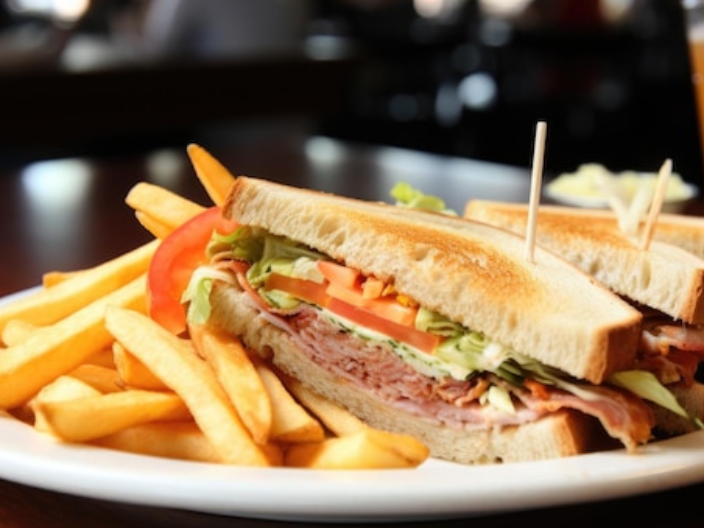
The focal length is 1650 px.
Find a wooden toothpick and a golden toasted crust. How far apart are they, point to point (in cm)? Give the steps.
Wooden toothpick: pixel (535, 187), depth: about 48.9 cm
Golden toasted crust: pixel (458, 274), depth: about 49.1 cm
Offset across the image: about 3.4 cm
Depth offset = 49.1 - 48.9 = 0.2 cm
Distance = sqrt(offset across the image^2 + depth offset^2) = sqrt(3.4^2 + 0.2^2) = 3.4 cm
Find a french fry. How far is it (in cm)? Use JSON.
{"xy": [173, 443], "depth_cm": 45.5}
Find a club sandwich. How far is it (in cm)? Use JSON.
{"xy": [427, 323], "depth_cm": 49.5}
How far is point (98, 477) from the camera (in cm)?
41.8
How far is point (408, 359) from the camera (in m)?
0.502
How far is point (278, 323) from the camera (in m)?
0.531
